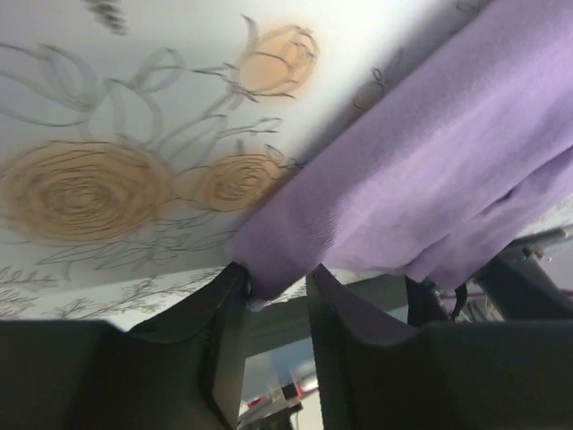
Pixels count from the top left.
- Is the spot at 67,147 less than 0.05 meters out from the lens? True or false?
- False
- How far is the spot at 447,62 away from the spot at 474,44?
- About 0.007 meters
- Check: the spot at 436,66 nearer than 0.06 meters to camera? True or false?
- False
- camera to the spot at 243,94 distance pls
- About 0.079 meters
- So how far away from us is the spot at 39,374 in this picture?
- About 0.030 meters
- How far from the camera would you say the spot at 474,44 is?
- About 0.084 meters
